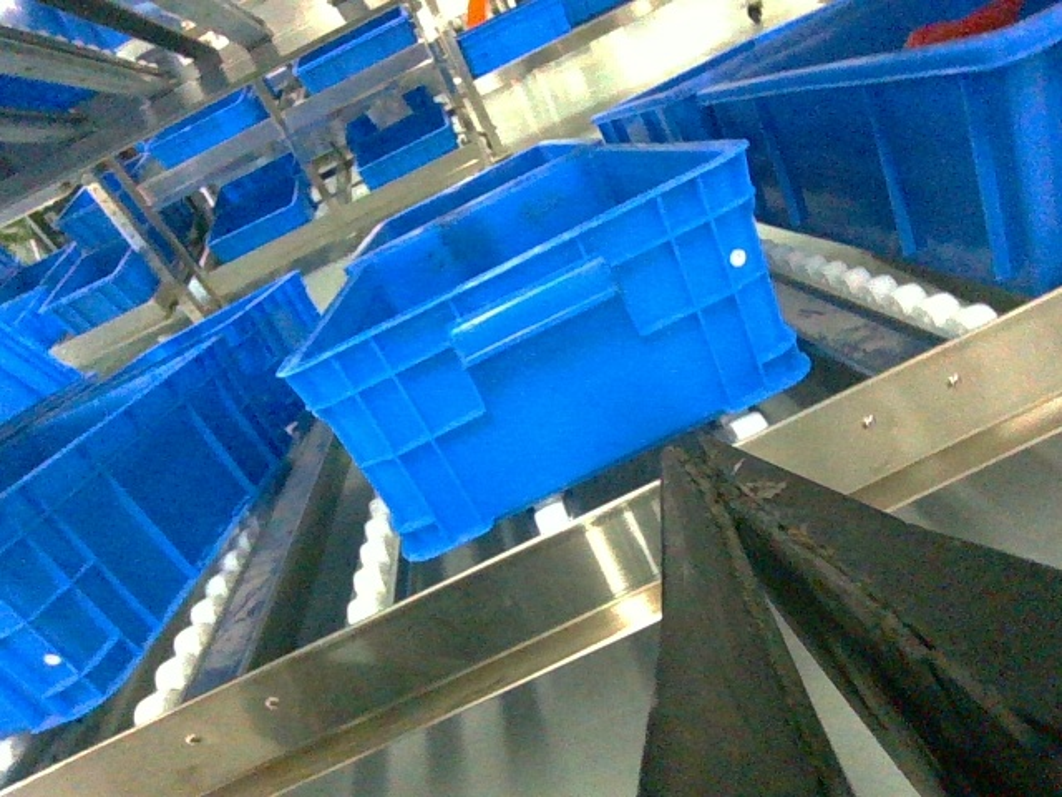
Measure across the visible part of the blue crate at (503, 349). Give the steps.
True size ~ 29.3 cm
Edge pixels: (335, 430), (756, 229)
Apparent size = sqrt((756 - 335)**2 + (430 - 229)**2) = 467 px
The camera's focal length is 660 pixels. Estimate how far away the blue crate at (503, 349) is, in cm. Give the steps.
Depth = focal length * true size / apparent size = 660 * 29.3 / 467 = 41.4 cm
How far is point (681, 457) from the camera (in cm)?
9.6
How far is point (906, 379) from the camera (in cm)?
38.4
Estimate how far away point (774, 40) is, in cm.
80.6
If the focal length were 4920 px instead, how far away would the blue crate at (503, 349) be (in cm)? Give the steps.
Depth = focal length * true size / apparent size = 4920 * 29.3 / 467 = 308.7 cm
